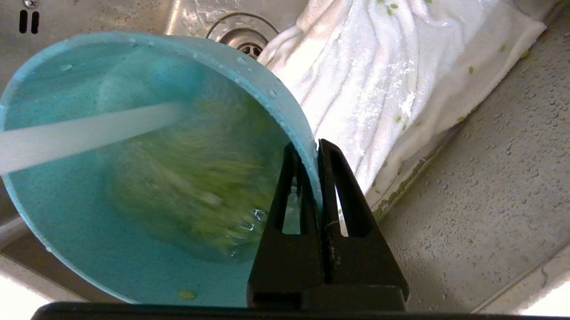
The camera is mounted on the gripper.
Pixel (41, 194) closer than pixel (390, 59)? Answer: yes
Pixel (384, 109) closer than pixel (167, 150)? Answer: no
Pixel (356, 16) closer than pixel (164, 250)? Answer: no
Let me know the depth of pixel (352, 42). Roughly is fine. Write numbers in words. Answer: thirty-two centimetres
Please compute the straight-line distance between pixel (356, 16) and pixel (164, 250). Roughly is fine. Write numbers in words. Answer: thirty centimetres
